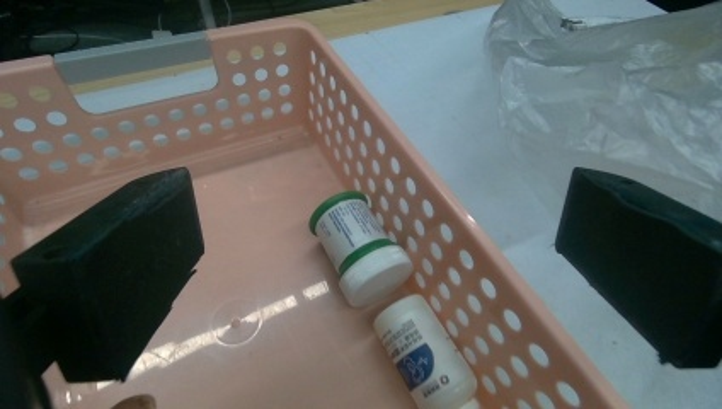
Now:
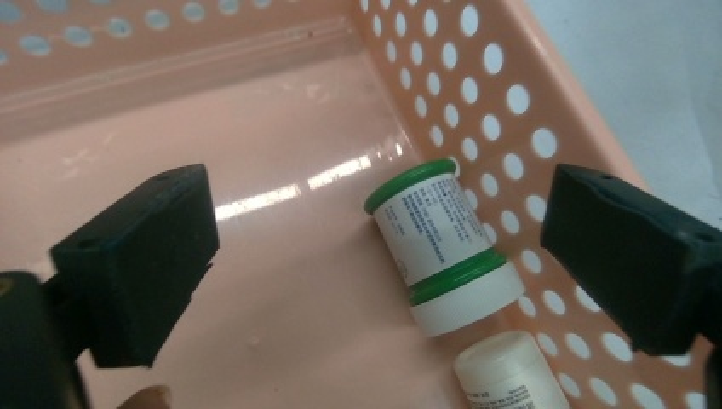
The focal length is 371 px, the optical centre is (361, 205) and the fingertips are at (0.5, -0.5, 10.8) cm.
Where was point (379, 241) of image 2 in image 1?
[324, 256]
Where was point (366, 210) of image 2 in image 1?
[312, 231]
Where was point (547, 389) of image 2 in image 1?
[429, 323]
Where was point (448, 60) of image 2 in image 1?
[351, 136]
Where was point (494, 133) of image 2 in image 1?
[378, 169]
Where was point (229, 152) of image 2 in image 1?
[225, 209]
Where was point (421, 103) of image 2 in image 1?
[346, 166]
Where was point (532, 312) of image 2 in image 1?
[422, 282]
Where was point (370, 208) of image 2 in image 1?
[312, 227]
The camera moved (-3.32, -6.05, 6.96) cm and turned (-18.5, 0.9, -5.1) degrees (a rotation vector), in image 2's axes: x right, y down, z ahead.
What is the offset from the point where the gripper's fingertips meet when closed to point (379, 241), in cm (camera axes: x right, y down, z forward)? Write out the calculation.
Same point in image 1: (324, 256)
Lens distortion: small
Without the rotation = (324, 256) rotated by (18.5, -0.9, 5.1) degrees = (319, 131)
Parallax in y = 131 - 241 = -110 px
Pixels from centre = 131 - 205 = -74 px
Depth = (focal length · move down - pixels from centre · move ahead) / parallax = (371 · (-6.05) - (-74) · 6.96) / (-110) = (-2244.55 - (-515.04)) / (-110) = -1729.51 / (-110) = 15.7 cm
Right of the camera = (x - centre x) · depth / focal length = (379 - 361) · 15.7 / 371 = 0.8 cm
Down from the camera = (y - centre y) · depth / focal length = (241 - 205) · 15.7 / 371 = 1.5 cm
Offset = (right, down, depth) - fingertips = (0.8, 1.5, 15.7) - (0.5, -0.5, 10.8) = (0.3, 2.0, 4.9) cm
Is that point where the fingertips would close? no
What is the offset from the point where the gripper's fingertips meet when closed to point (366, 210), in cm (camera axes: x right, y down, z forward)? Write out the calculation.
Same point in image 1: (312, 231)
Lens distortion: small
Without the rotation = (312, 231) rotated by (18.5, -0.9, 5.1) degrees = (308, 104)
Parallax in y = 104 - 210 = -106 px
Pixels from centre = 104 - 205 = -101 px
Depth = (focal length · move down - pixels from centre · move ahead) / parallax = (371 · (-6.05) - (-101) · 6.96) / (-106) = (-2244.55 - (-702.96)) / (-106) = -1541.59 / (-106) = 14.5 cm
Right of the camera = (x - centre x) · depth / focal length = (366 - 361) · 14.5 / 371 = 0.2 cm
Down from the camera = (y - centre y) · depth / focal length = (210 - 205) · 14.5 / 371 = 0.2 cm
Offset = (right, down, depth) - fingertips = (0.2, 0.2, 14.5) - (0.5, -0.5, 10.8) = (-0.3, 0.7, 3.7) cm
Is that point where the fingertips would close? no
